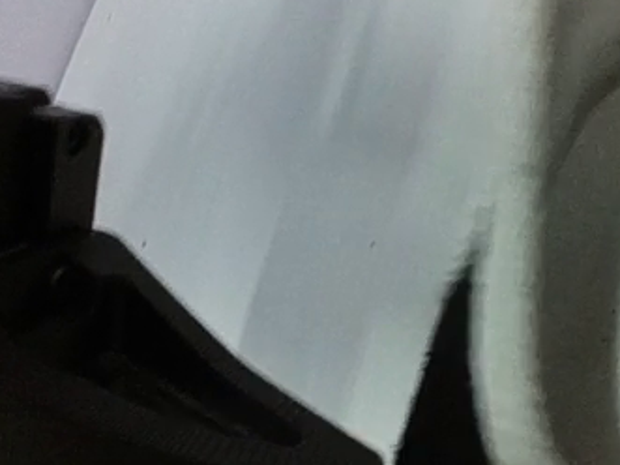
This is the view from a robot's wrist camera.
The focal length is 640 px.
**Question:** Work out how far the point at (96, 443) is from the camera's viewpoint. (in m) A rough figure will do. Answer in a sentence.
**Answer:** The point at (96, 443) appears at a camera distance of 0.08 metres.

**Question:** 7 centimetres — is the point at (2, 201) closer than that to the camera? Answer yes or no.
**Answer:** no

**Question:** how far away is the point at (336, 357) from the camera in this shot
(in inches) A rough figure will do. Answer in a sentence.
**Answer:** The distance from the camera to the point at (336, 357) is 7 inches.

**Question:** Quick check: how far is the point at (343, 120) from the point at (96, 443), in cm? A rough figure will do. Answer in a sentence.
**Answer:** A straight line from the point at (343, 120) to the point at (96, 443) would be 15 centimetres long.

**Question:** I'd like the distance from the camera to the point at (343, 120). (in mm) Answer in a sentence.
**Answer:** Relative to the camera, the point at (343, 120) sits at a depth of 212 millimetres.

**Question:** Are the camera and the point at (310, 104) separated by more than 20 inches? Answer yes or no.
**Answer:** no

